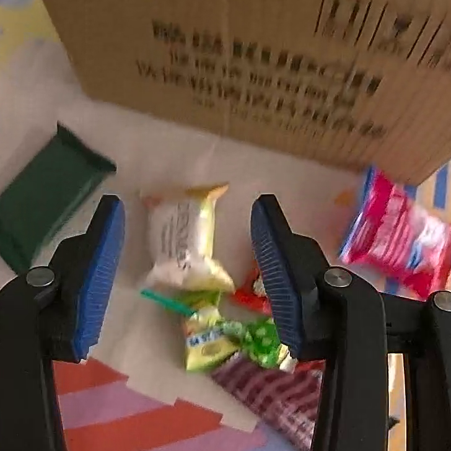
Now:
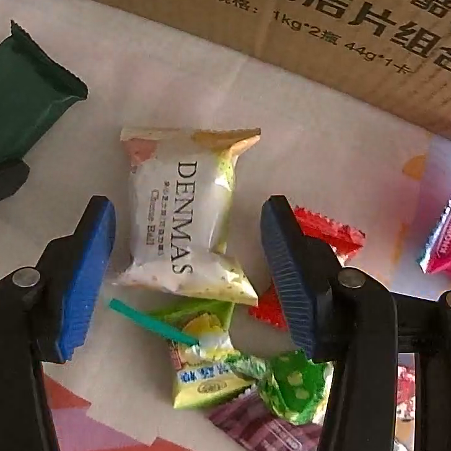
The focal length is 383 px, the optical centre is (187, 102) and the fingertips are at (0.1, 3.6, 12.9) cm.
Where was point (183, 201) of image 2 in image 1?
[182, 226]
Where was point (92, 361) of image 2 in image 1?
[130, 341]
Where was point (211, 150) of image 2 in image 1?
[197, 196]
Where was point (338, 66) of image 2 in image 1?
[277, 137]
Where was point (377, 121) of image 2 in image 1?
[313, 169]
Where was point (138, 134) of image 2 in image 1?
[151, 193]
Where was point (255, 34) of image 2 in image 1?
[222, 122]
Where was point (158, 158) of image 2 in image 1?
[164, 204]
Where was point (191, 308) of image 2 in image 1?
[194, 297]
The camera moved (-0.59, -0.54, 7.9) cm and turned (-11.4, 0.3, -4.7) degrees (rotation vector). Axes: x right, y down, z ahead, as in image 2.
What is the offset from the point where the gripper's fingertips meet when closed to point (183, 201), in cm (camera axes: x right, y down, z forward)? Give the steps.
In image 1: (182, 226)
Lens distortion: too large to triangulate
Depth by eye ≈ 10.9 cm
Right of the camera = (x - centre x) · depth / focal length = (183 - 187) · 10.9 / 383 = -0.1 cm
Down from the camera = (y - centre y) · depth / focal length = (201 - 102) · 10.9 / 383 = 2.8 cm
Offset = (right, down, depth) - fingertips = (-0.1, 2.8, 10.9) - (0.1, 3.6, 12.9) = (-0.2, -0.8, -2.0) cm
Between the fingers? maybe
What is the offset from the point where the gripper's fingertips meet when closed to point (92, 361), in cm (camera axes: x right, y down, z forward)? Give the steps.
In image 1: (130, 341)
Lens distortion: large, but it has little effect on this depth
With the camera's turn undone = (130, 341) rotated by (11.4, -0.3, 4.7) degrees = (119, 241)
Disparity in y = 241 - 361 = -120 px
Pixels from centre = 241 - 102 = 139 px
Depth = (focal length · move down - pixels from centre · move ahead) / disparity = (383 · (-0.54) - 139 · 7.9) / (-120) = (-206.82 - 1098.1) / (-120) = -1304.92 / (-120) = 10.9 cm
Right of the camera ≈ -3.4 cm
Down from the camera ≈ 9.1 cm
Offset = (right, down, depth) - fingertips = (-3.4, 9.1, 10.9) - (0.1, 3.6, 12.9) = (-3.5, 5.5, -2.0) cm
Between the fingers? no
